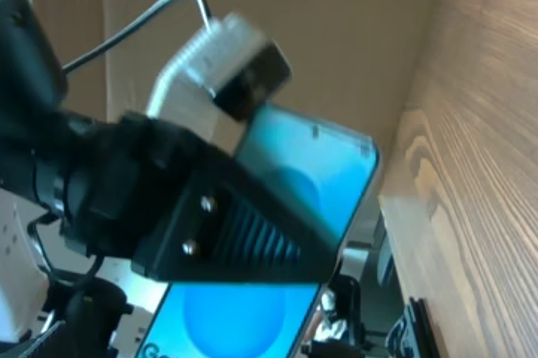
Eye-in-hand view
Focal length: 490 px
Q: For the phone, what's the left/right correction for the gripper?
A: Best guess: 0.04 m left.
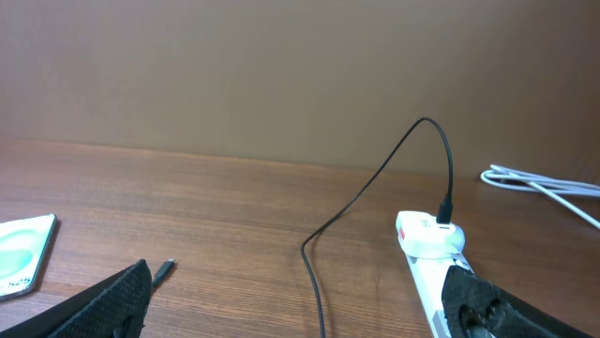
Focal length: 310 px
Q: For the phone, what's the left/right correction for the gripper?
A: Best guess: 0.34 m left.
